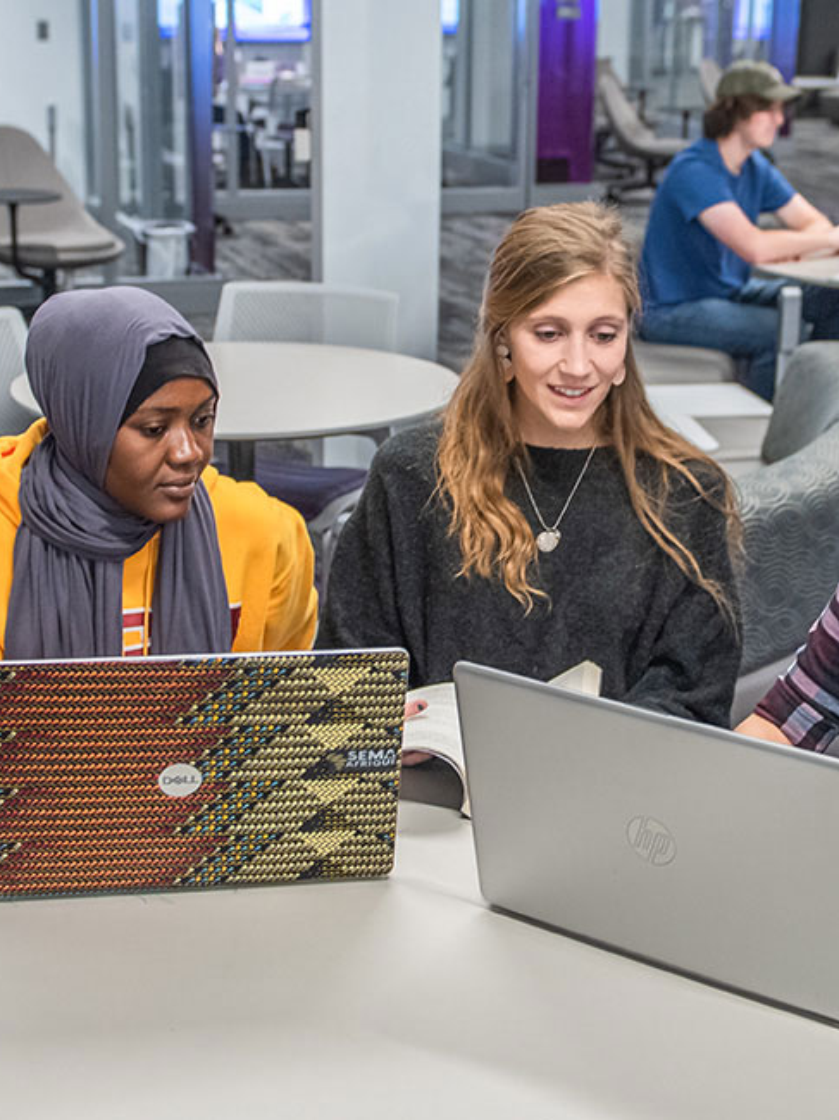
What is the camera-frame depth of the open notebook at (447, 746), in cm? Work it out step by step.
Edges: (403, 725), (600, 695)
Actual span across the view ≈ 22.0 cm
Span in pixels = sqrt((600 - 403)^2 + (725 - 695)^2) = 199 px
Focal length ≈ 1900 px
Distance from the camera = focal length * actual span / span in pixels = 1900 * 22.0 / 199 = 210.1 cm
